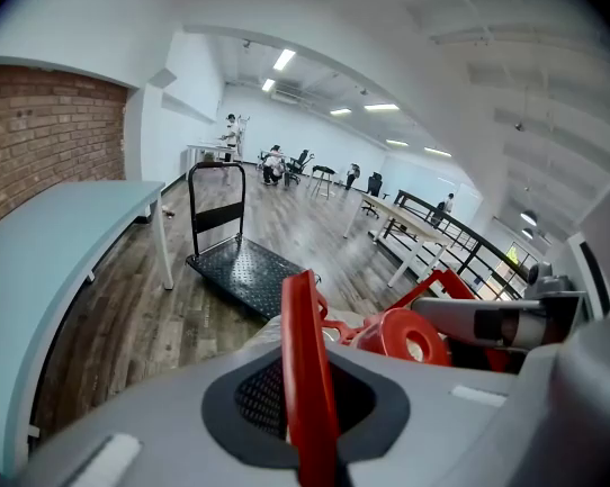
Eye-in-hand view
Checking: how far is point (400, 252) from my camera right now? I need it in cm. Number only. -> 264.2
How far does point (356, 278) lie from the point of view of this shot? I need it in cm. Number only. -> 178.0
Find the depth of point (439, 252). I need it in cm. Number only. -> 188.3
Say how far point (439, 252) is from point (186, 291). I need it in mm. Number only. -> 2730
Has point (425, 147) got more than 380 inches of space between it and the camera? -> No
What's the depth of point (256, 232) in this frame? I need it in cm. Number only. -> 200.3
